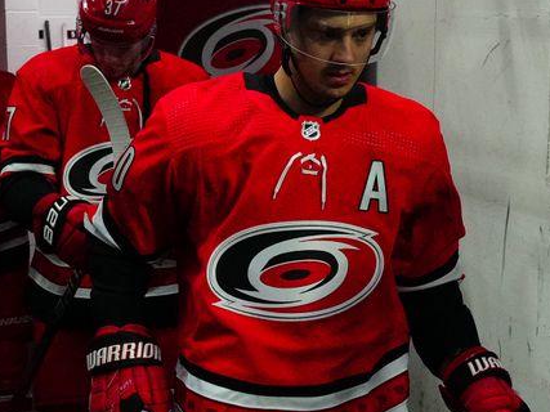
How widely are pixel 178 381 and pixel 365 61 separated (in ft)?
2.16

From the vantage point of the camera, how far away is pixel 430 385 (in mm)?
2810

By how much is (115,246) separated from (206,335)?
0.24 metres

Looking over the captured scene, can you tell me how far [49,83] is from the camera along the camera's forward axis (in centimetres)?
289

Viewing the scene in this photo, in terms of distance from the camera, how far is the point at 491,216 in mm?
2478

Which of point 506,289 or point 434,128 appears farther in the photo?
point 506,289

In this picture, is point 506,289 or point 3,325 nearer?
point 506,289

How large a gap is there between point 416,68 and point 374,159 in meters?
0.93

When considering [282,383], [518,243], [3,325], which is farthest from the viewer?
[3,325]

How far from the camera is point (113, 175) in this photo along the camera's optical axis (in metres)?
2.08

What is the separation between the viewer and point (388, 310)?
198cm

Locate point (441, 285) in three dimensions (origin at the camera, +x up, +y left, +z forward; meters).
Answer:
(-0.14, -0.30, 2.06)

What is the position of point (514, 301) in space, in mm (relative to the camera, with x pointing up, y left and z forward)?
(-201, -502, 2394)

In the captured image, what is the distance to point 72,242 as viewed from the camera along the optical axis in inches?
106

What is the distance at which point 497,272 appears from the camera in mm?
2462

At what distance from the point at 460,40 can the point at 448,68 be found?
0.28ft

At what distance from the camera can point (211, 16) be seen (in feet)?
10.9

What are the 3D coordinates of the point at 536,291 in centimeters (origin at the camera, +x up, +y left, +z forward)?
(-17, -53, 230)

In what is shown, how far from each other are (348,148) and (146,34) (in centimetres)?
112

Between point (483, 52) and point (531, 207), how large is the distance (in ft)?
1.24

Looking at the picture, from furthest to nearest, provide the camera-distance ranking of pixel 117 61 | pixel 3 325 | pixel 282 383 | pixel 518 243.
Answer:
pixel 3 325 → pixel 117 61 → pixel 518 243 → pixel 282 383

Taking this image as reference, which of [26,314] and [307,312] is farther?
[26,314]

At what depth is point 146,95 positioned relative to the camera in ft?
9.64
